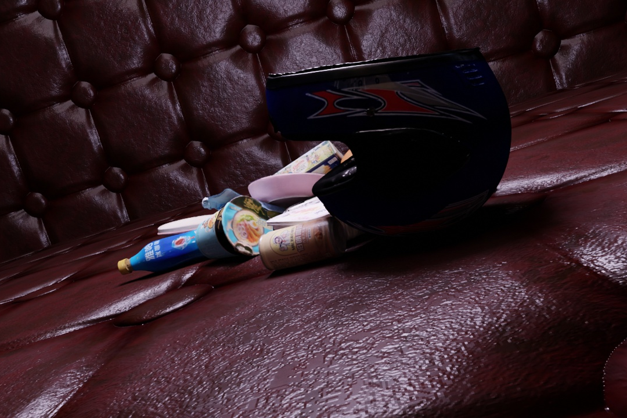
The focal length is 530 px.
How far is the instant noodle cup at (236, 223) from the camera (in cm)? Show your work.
Edges: (195, 229), (272, 229)
Physical span ≈ 14.2 cm
Span in the image = 272 - 195 = 77 px
Distance = focal length · physical span / span in the image = 530 · 14.2 / 77 = 97.7 cm
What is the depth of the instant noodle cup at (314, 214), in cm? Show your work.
Edges: (267, 220), (363, 233)
Physical span ≈ 15.9 cm
Span in the image = √((363 - 267)² + (233 - 220)²) = 97 px
Distance = focal length · physical span / span in the image = 530 · 15.9 / 97 = 86.9 cm
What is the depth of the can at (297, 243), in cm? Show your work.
Edges: (259, 253), (345, 234)
Physical span ≈ 12.6 cm
Span in the image = √((345 - 259)² + (253 - 234)²) = 88 px
Distance = focal length · physical span / span in the image = 530 · 12.6 / 88 = 75.9 cm
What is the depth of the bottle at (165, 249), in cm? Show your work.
Edges: (118, 269), (197, 243)
Physical span ≈ 16.6 cm
Span in the image = √((197 - 118)² + (269 - 243)²) = 83 px
Distance = focal length · physical span / span in the image = 530 · 16.6 / 83 = 106.0 cm
